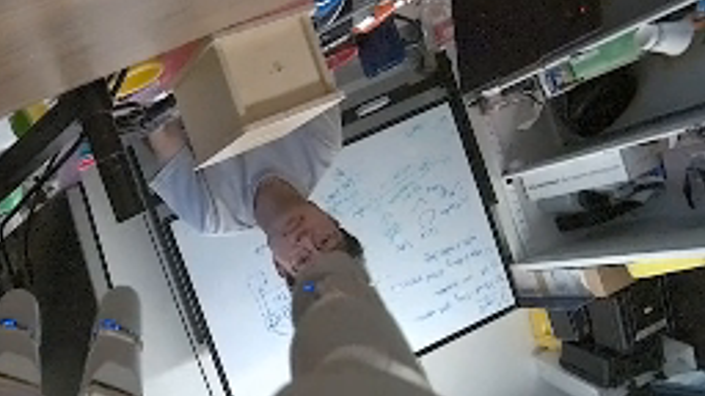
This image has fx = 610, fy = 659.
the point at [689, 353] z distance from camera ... 2.73 meters
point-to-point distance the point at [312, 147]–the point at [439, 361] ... 1.53 meters
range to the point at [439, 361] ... 2.73 meters
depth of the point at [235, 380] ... 2.04 meters
